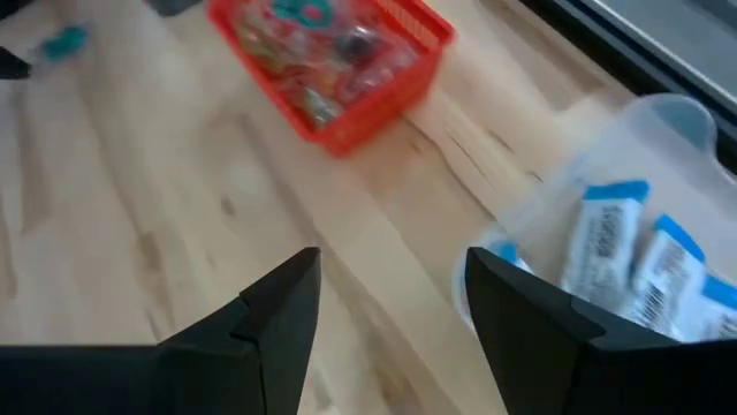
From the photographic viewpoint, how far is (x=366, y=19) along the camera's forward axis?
26.9 centimetres

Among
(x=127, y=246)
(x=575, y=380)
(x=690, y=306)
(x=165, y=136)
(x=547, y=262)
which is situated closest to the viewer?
(x=575, y=380)

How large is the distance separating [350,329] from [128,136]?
25.3cm

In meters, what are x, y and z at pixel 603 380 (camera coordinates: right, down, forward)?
(0.036, 0.027, 0.056)

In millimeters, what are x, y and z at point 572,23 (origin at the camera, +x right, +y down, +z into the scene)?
(146, -128, 264)

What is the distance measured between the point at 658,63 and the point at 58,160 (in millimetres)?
466

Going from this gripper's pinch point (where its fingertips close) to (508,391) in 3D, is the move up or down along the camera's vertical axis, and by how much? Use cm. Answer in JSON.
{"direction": "down", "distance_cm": 2.3}

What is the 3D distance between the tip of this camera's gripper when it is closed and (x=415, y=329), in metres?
0.128

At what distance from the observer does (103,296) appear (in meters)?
0.270

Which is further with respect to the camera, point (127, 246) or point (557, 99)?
point (127, 246)

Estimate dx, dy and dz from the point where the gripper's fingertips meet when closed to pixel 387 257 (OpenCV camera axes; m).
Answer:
(0.003, 0.015, 0.133)

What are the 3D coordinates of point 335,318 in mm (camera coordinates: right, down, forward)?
(-19, 71, 234)

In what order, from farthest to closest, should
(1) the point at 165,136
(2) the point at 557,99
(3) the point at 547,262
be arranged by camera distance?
(1) the point at 165,136, (2) the point at 557,99, (3) the point at 547,262

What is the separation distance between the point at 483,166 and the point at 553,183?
4.5cm

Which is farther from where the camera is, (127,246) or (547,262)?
(127,246)

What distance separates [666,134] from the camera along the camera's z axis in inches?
9.30

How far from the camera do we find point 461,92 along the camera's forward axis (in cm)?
27.5

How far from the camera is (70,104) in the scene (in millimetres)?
347

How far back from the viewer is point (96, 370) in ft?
0.111

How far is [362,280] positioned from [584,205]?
14.1cm

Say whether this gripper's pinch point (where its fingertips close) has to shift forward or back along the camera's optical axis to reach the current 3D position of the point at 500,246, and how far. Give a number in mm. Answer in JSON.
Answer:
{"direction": "forward", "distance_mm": 105}

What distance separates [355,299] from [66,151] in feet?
0.957

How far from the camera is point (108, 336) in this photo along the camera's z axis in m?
0.258

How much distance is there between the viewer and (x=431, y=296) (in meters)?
0.228

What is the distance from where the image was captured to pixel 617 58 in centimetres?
24.7

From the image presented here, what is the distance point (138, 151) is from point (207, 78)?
0.084 meters

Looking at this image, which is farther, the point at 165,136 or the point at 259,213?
the point at 165,136
